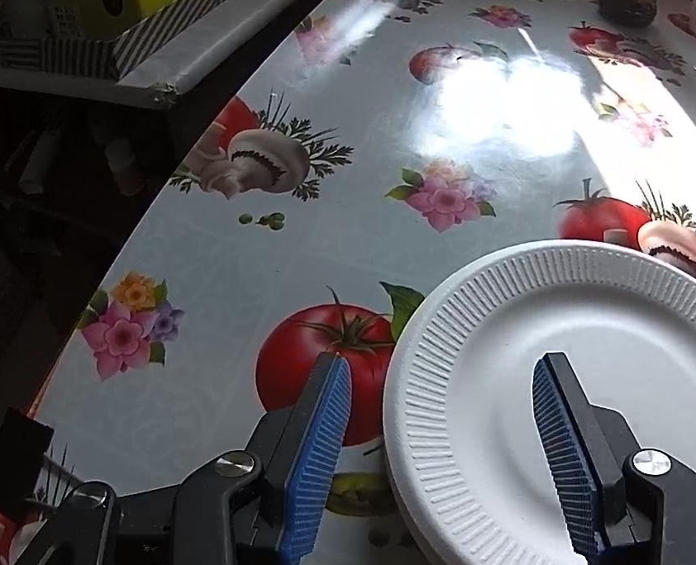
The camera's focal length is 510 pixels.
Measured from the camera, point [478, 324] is 20.5 cm away.
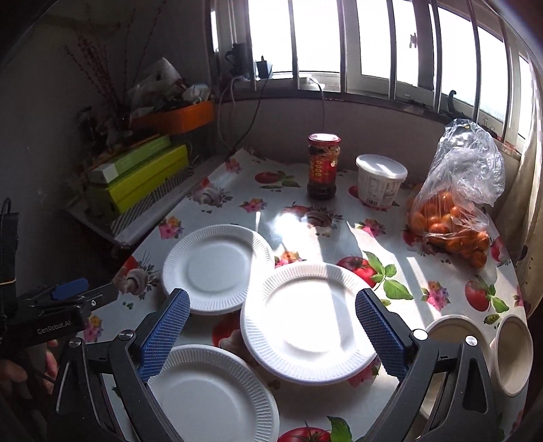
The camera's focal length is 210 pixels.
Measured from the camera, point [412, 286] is 25.9 cm away.
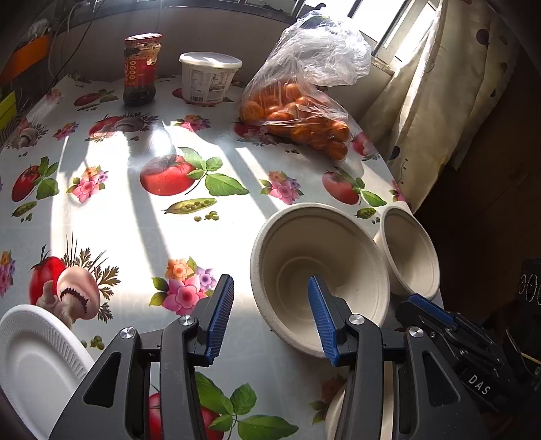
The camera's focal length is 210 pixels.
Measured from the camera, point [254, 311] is 17.0 cm away.
